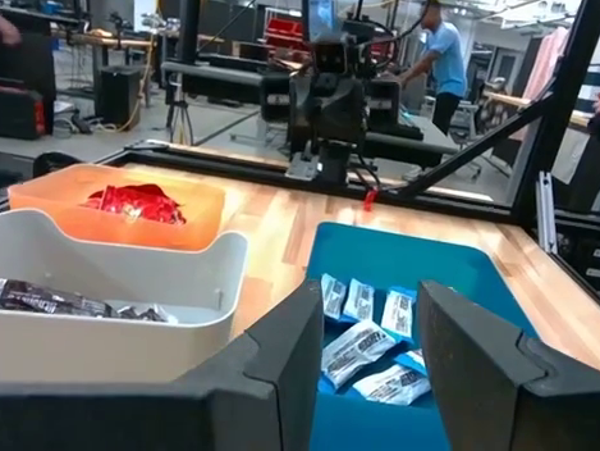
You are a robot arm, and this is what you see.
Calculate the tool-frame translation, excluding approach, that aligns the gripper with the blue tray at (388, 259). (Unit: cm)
It's 5 cm right and 14 cm down.

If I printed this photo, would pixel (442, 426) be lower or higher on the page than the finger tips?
Pixel (442, 426) is lower in the photo.

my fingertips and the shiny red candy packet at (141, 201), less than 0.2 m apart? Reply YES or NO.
NO

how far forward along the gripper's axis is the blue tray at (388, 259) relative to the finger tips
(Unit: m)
Close to 0.32 m.

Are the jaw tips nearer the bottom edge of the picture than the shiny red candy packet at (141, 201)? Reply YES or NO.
YES.

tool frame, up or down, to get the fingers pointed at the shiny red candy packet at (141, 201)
Move the gripper down.

